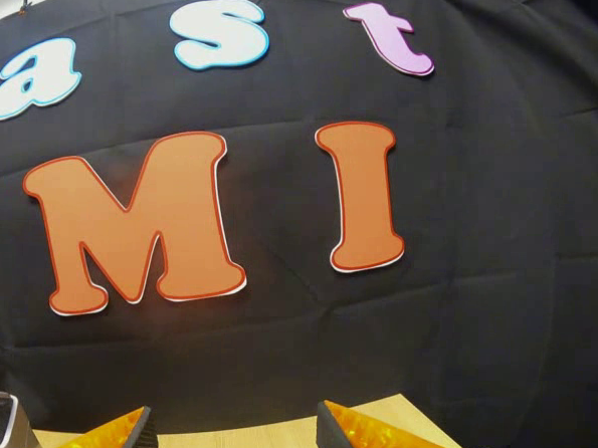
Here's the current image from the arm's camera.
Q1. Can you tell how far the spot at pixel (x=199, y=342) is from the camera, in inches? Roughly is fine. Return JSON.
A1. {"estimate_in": 22}

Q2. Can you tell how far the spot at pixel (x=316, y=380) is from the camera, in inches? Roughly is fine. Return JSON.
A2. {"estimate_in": 25}

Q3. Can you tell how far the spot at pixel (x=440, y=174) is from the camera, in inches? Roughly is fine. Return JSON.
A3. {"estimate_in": 29}

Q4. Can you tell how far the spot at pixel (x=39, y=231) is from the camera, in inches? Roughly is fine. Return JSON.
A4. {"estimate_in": 18}

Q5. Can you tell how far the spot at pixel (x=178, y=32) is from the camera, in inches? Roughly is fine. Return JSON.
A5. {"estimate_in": 22}

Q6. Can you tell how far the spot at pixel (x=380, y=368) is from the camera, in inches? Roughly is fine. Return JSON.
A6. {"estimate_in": 27}

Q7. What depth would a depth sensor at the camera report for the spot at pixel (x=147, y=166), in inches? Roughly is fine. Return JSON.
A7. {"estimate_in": 21}

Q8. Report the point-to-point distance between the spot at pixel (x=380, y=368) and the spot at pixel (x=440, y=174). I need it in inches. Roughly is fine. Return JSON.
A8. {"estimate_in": 21}

